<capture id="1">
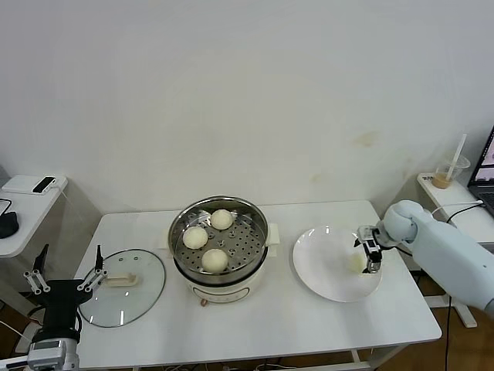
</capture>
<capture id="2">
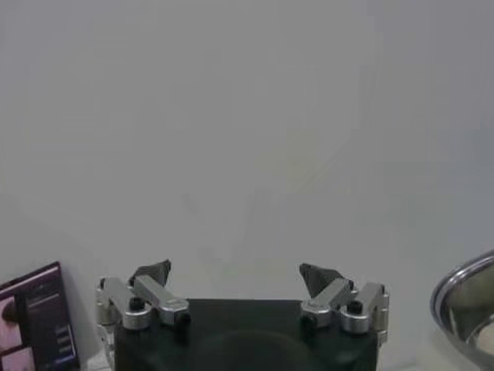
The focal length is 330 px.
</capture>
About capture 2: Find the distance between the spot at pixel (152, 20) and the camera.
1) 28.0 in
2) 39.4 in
1)

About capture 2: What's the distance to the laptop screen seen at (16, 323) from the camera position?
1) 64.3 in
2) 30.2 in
2)

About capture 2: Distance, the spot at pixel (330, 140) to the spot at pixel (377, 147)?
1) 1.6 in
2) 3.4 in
2)

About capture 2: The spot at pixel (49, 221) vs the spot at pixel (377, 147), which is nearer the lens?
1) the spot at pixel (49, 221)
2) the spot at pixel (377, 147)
2)

